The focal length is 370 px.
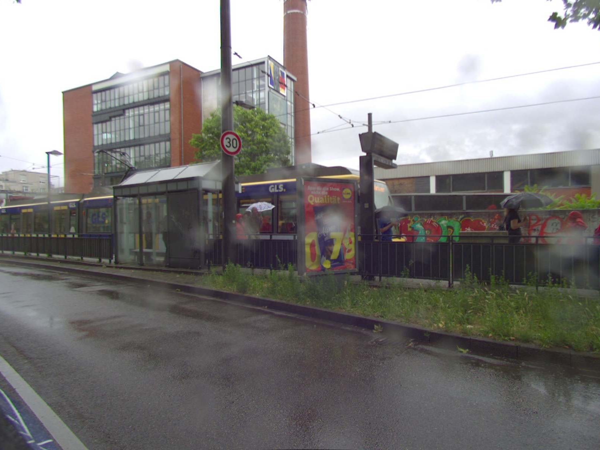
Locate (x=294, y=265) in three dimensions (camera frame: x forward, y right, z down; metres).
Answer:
(7.74, -0.11, 0.82)

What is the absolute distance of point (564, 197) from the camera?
64.1 ft

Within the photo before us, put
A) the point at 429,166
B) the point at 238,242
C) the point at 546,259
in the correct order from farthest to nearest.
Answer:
the point at 429,166 > the point at 238,242 > the point at 546,259

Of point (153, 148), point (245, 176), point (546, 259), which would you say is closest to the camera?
point (546, 259)

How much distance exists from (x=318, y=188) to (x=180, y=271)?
547cm

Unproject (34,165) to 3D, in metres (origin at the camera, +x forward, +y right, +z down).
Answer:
(26.26, -18.22, -3.95)

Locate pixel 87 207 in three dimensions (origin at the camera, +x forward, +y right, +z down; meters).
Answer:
(18.93, -10.57, -0.85)

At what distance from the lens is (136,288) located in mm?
10125

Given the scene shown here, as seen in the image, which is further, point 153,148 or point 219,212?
point 153,148

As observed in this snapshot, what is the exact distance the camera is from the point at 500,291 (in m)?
6.60

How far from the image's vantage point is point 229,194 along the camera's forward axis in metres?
13.6

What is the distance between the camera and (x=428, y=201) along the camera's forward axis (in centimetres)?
1677

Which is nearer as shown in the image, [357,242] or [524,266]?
[524,266]

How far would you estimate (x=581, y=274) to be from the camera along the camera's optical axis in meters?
6.06

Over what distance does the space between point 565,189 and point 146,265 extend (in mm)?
20736

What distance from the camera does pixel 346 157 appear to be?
744 centimetres

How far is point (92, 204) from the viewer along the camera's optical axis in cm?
1873

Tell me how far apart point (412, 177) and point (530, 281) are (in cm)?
1833

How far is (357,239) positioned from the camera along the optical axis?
769 centimetres

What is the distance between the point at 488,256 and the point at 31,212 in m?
25.0

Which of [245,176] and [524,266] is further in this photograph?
[245,176]

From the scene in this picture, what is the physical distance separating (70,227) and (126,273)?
36.3 feet

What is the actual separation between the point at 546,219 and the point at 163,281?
48.6 ft
